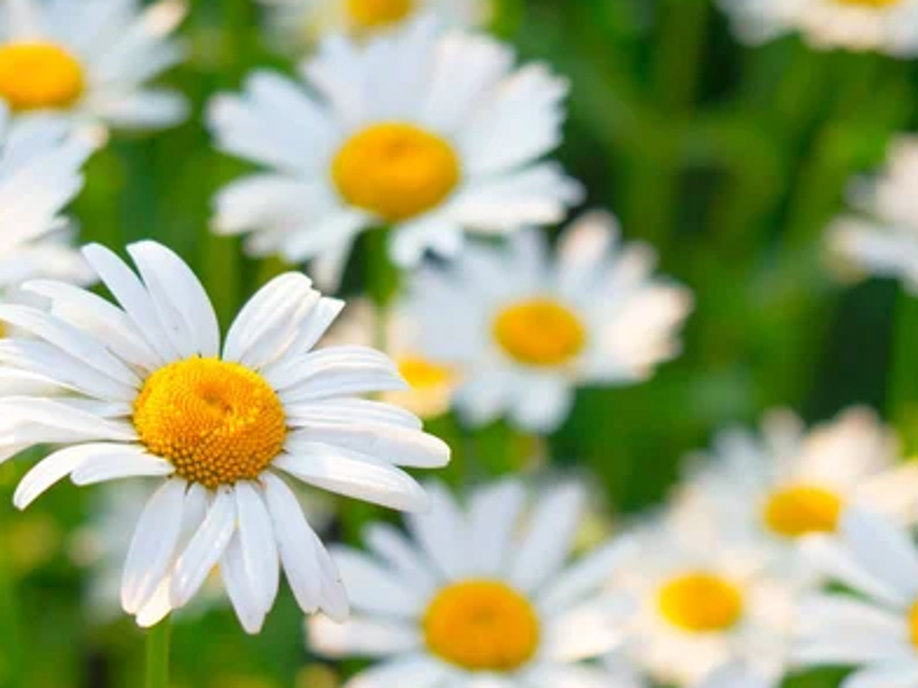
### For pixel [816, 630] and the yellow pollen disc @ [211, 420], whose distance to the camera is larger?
Pixel [816, 630].

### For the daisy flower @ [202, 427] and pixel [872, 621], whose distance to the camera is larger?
Pixel [872, 621].

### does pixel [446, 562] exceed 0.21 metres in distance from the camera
Yes.

